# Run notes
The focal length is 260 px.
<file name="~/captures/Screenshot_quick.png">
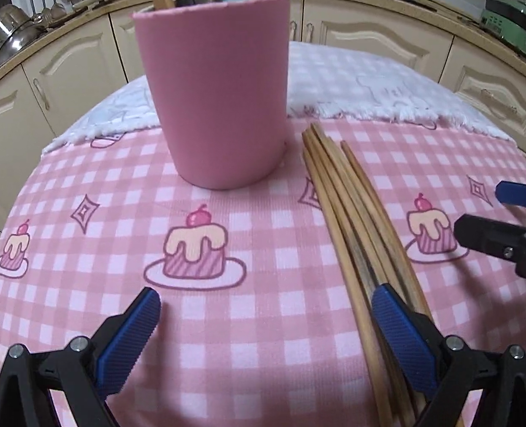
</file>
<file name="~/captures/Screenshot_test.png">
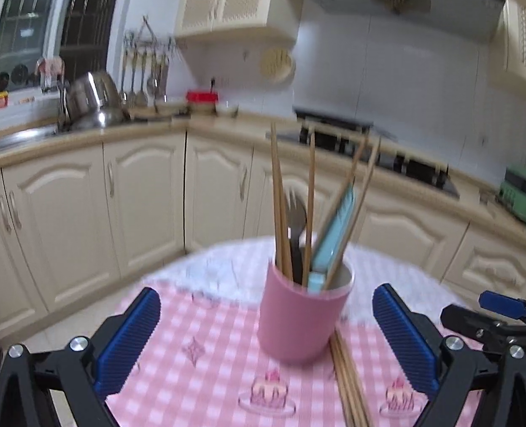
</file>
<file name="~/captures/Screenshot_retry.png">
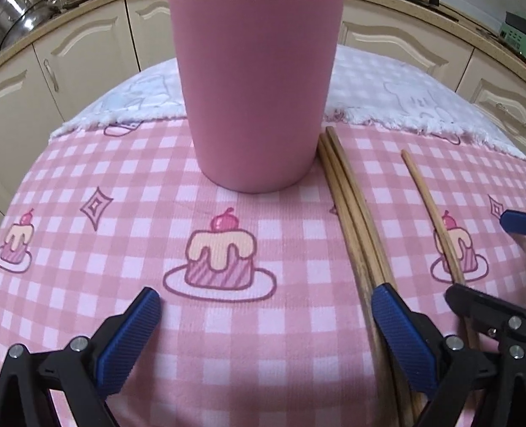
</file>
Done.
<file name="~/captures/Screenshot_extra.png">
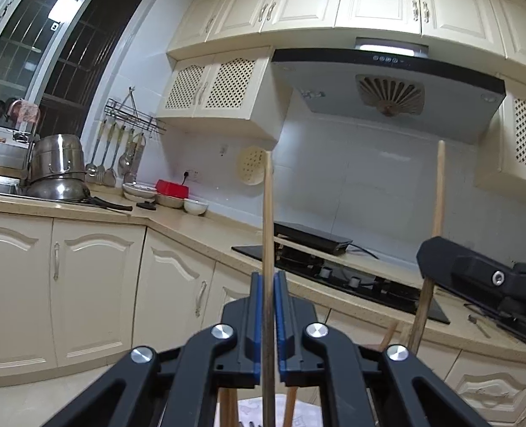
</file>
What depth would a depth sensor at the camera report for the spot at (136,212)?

105.6 cm

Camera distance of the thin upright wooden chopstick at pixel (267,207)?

14.8 cm

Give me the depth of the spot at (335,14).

85.4 cm

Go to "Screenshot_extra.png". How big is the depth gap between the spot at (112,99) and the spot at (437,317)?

62.8 cm

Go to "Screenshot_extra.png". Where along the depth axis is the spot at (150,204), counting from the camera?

132.8 cm

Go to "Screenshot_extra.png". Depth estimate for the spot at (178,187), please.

158.3 cm

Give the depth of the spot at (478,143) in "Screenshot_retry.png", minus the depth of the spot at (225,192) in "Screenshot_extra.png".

-137.4 cm

